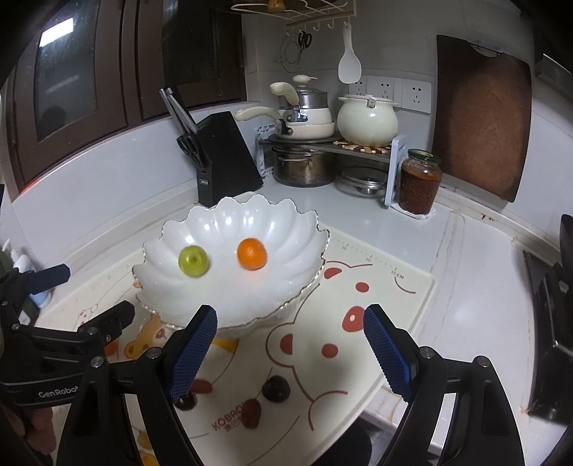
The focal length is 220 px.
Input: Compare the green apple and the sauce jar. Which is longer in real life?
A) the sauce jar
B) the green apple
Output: A
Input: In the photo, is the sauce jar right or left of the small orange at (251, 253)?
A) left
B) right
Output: B
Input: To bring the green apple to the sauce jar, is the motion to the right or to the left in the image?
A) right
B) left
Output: A
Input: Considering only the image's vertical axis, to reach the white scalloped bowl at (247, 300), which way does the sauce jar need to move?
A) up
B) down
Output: B
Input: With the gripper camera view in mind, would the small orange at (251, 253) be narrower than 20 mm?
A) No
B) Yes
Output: A
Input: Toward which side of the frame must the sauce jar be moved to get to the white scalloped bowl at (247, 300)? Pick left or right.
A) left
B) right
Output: A
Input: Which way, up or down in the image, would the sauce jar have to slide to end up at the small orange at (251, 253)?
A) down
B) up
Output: A
